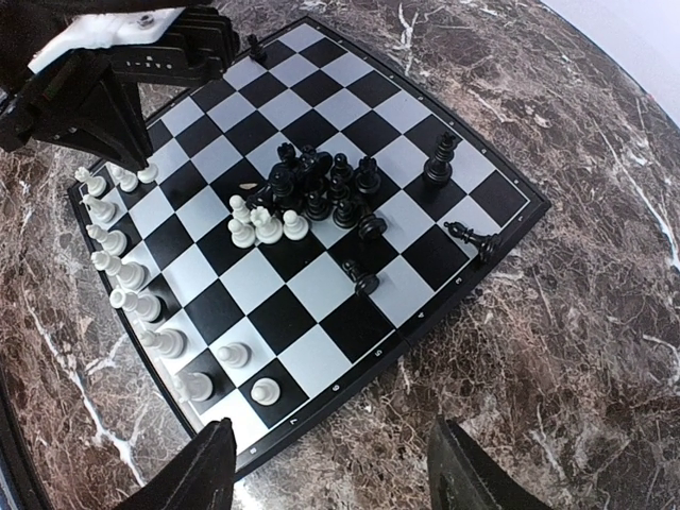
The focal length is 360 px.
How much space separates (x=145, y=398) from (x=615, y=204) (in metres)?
0.39

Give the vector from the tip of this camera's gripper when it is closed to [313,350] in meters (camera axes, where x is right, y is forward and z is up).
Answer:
(-0.010, 0.114, -0.003)

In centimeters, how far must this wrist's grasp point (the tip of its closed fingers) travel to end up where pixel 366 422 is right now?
12.6

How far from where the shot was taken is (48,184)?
11.60 inches

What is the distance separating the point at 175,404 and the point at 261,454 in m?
0.06

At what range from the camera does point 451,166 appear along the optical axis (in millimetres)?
225

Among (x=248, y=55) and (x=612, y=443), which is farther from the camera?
(x=248, y=55)

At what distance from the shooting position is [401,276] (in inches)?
8.52

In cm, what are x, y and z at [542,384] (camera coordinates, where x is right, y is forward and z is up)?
(13.9, 20.1, -8.4)

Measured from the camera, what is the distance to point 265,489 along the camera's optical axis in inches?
7.79

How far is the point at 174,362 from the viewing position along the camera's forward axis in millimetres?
212

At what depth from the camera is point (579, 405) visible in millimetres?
193

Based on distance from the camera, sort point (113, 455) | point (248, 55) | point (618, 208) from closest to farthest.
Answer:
1. point (113, 455)
2. point (618, 208)
3. point (248, 55)

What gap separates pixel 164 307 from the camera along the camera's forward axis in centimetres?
22.4

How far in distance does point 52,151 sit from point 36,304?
17.3cm

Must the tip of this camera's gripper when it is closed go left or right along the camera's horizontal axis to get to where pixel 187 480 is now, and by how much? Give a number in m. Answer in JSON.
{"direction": "left", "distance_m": 0.031}

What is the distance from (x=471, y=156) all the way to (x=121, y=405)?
30.9 cm

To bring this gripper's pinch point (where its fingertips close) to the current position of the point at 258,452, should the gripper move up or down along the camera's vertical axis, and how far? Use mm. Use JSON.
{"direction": "down", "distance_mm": 64}

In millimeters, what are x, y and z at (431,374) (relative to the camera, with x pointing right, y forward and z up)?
(63, 212, -74)

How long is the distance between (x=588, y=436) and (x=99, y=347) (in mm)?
362

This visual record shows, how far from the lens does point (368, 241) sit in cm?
21.9

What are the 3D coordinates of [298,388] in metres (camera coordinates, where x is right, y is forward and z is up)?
(-0.019, 0.202, -0.077)

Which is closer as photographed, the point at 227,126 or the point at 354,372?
the point at 354,372

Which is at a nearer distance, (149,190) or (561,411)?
(561,411)

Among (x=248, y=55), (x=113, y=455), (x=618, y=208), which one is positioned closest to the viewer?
(x=113, y=455)

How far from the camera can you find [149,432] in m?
0.21

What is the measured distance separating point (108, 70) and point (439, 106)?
0.737 ft
